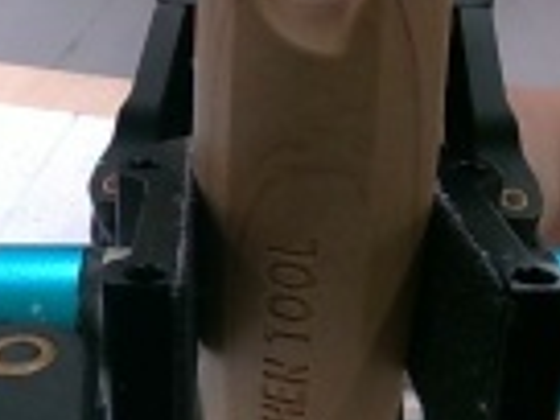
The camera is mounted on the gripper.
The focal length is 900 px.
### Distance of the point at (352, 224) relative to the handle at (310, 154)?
0.009 meters

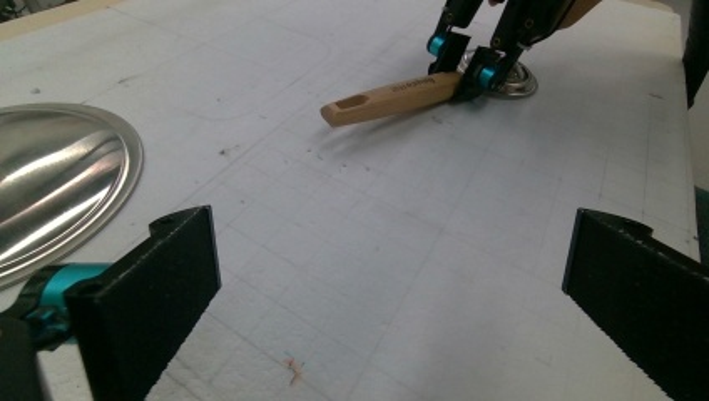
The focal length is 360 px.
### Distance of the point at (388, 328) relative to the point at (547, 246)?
0.099 meters

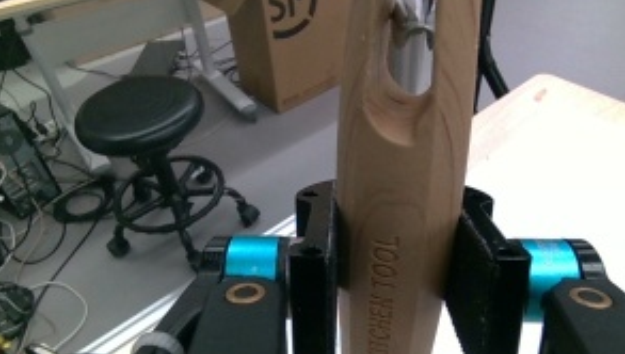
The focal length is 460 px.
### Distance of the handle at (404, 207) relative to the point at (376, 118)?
0.018 meters

